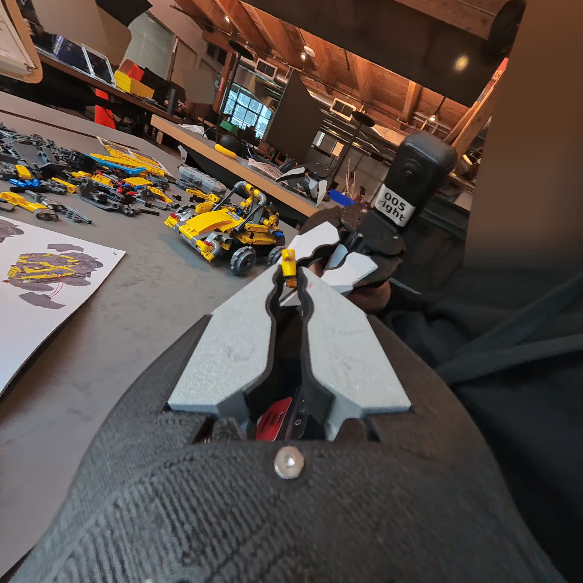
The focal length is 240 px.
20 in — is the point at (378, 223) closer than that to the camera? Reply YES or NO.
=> YES
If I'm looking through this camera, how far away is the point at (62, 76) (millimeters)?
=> 1410 mm
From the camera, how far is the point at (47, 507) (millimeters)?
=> 90 mm
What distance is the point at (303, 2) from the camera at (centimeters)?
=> 331.3 cm
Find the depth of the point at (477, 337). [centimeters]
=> 21.5 cm
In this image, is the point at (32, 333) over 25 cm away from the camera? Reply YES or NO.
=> NO
